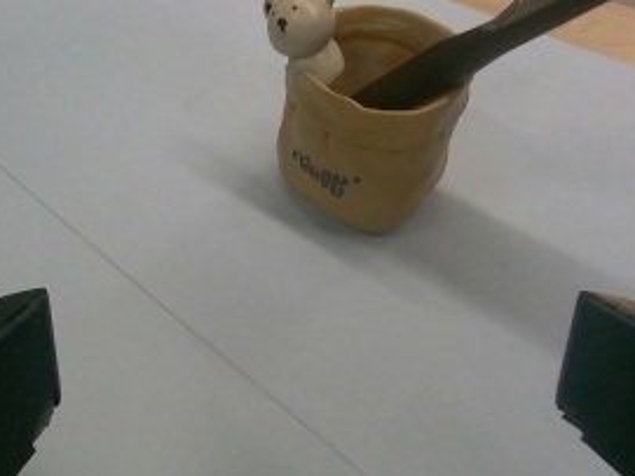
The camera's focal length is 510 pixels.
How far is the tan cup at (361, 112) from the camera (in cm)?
21.7
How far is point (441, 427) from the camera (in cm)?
20.5
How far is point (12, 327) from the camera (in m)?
0.08
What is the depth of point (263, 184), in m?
0.28
